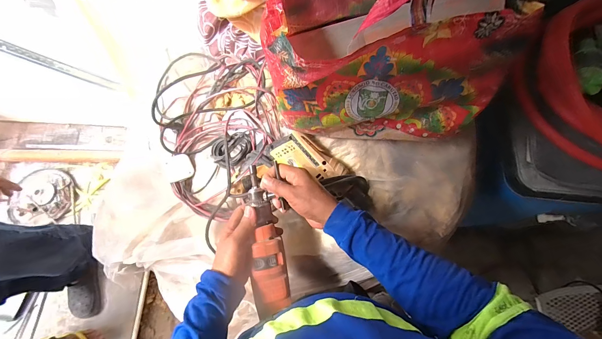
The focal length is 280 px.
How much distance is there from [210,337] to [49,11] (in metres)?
0.940

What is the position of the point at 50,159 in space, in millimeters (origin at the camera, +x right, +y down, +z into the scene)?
(-1271, -51, 1412)

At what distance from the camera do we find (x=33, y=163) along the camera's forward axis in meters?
1.423

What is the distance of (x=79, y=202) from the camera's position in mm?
1359

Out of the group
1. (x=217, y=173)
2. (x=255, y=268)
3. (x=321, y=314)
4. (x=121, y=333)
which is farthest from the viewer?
(x=121, y=333)

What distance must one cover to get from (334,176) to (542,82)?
1.582ft

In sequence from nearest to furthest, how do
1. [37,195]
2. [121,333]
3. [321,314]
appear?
[321,314] → [121,333] → [37,195]

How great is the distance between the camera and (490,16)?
0.335m

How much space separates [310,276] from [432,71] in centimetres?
45.0

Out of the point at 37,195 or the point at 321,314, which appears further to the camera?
the point at 37,195

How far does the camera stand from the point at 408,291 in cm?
35.8

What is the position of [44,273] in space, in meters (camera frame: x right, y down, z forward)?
(-0.767, 0.311, 0.830)

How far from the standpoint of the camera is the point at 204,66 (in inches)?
26.79

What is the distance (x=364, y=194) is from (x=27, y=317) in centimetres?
163.7

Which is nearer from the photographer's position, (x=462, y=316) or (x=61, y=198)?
(x=462, y=316)

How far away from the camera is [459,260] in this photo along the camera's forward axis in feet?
5.068

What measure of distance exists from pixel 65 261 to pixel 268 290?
2.810ft

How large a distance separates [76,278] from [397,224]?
1.313 metres

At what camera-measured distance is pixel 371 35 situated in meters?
0.408

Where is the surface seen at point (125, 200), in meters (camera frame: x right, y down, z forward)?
(-0.445, 0.079, 0.704)

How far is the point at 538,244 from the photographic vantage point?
1.397 meters

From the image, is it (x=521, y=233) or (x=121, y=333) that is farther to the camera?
(x=521, y=233)

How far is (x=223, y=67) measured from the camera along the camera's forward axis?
0.638m
